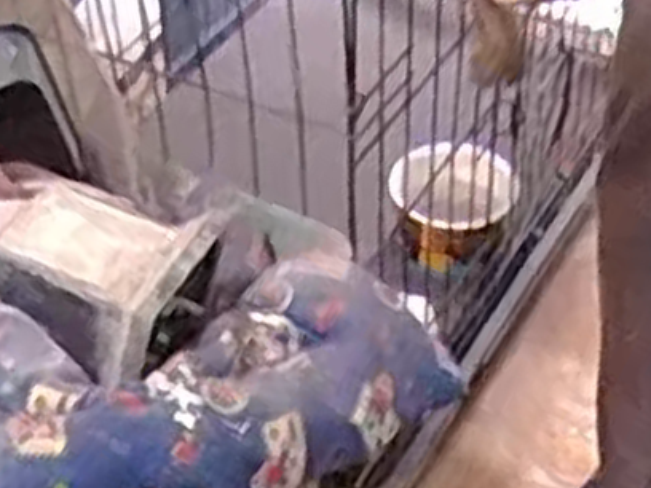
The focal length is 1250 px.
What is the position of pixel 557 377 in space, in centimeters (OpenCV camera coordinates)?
(19.9, 11.5, 107.7)

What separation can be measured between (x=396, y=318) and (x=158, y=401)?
0.515 ft

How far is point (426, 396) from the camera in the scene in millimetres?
649

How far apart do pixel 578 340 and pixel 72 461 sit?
66.6 centimetres

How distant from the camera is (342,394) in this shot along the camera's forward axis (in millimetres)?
603

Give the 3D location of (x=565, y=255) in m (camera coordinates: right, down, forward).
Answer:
(0.217, 0.011, 1.135)

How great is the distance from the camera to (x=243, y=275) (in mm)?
705

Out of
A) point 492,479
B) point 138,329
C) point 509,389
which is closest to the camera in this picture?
point 138,329

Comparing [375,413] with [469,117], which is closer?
[375,413]

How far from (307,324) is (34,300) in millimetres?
135

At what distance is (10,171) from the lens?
0.687m

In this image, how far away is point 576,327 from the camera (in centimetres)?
110.3

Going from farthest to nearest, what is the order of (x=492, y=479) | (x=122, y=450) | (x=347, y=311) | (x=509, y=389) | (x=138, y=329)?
1. (x=509, y=389)
2. (x=492, y=479)
3. (x=347, y=311)
4. (x=138, y=329)
5. (x=122, y=450)

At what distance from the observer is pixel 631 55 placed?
0.570 metres

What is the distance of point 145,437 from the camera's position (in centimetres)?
52.0

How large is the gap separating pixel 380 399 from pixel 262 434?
79 mm

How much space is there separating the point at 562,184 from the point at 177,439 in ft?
2.213

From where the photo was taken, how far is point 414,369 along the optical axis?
0.641 meters

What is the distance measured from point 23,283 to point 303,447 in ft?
0.505

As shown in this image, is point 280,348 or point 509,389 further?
point 509,389

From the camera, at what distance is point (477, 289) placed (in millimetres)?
1048

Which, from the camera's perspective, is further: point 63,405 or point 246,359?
point 246,359

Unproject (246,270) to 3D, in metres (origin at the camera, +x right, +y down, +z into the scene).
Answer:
(-0.045, 0.015, 0.710)
